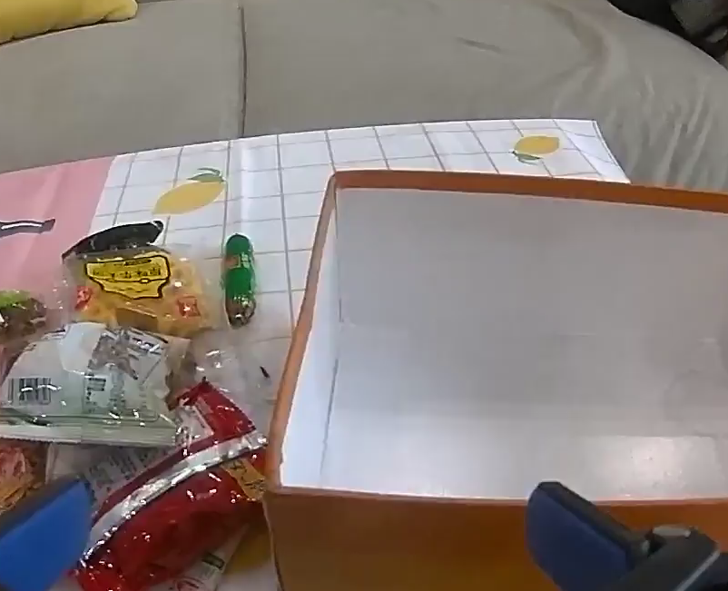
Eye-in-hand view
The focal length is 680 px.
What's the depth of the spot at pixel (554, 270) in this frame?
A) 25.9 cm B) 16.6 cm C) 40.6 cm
C)
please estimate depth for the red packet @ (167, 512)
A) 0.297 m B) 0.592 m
A)
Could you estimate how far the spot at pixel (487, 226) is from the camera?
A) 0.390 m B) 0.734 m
A)
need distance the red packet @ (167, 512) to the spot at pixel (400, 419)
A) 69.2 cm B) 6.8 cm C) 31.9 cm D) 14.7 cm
D)
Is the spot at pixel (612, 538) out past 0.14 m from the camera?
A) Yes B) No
B)
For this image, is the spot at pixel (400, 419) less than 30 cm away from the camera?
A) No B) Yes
A)
